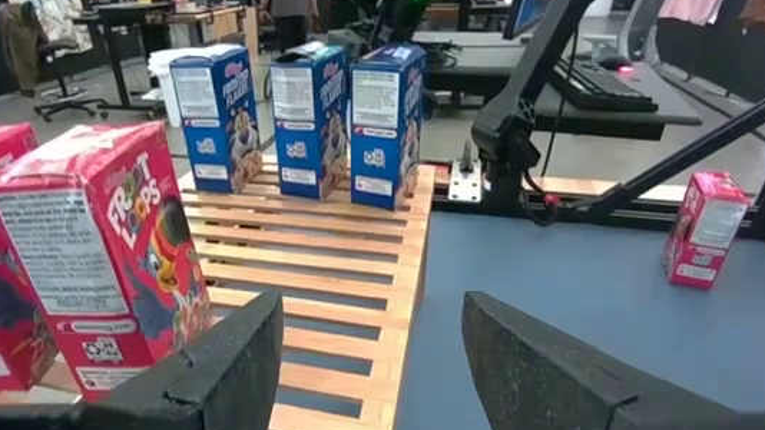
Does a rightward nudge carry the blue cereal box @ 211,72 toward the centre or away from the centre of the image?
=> toward the centre
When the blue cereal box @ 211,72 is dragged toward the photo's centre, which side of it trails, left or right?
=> left
